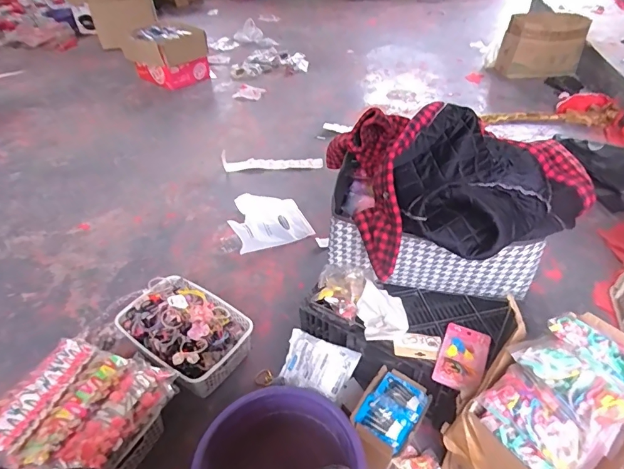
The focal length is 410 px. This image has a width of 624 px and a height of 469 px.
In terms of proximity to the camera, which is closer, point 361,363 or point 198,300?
point 361,363

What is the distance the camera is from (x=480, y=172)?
2.452 feet

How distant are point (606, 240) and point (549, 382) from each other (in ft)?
3.145

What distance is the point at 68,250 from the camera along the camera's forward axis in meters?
1.362

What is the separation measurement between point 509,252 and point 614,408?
28.4 cm

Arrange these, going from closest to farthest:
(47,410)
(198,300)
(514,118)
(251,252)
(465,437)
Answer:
(465,437), (47,410), (198,300), (251,252), (514,118)

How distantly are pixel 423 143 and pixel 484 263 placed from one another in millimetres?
256

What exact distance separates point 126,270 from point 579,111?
6.607ft

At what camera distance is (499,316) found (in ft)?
2.757

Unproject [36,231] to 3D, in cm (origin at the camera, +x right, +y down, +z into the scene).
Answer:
(-97.2, -1.2, 146.4)

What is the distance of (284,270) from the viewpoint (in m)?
1.222

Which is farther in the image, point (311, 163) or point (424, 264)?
point (311, 163)

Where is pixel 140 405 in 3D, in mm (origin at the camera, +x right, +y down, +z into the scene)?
(-321, 320, 777)

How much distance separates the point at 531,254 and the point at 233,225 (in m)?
0.872

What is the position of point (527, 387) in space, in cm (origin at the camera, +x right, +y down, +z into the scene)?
(31.1, 22.2, 60.0)

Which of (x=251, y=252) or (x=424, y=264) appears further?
(x=251, y=252)

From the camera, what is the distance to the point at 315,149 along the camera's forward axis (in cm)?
187.0

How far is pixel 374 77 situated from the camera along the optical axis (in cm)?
242.4

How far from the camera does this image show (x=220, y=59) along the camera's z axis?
8.727 ft

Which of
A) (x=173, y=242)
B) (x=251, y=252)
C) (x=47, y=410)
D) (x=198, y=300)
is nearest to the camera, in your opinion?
(x=47, y=410)

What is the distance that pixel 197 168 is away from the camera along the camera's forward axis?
1.611 metres

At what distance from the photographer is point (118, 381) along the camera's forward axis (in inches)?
31.52

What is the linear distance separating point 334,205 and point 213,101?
153.4cm
